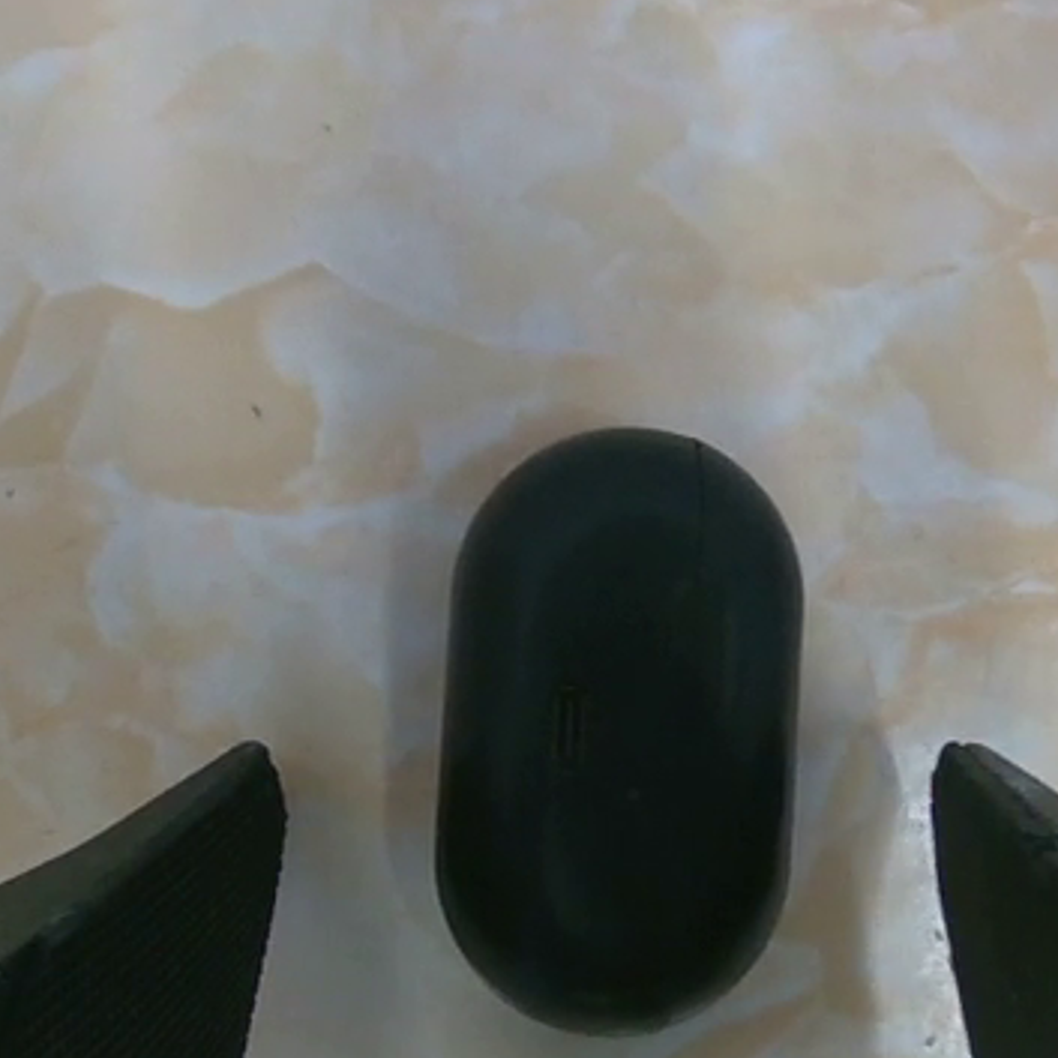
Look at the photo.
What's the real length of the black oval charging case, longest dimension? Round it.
7 centimeters
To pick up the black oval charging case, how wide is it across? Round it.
4 centimeters
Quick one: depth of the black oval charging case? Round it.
14 centimeters
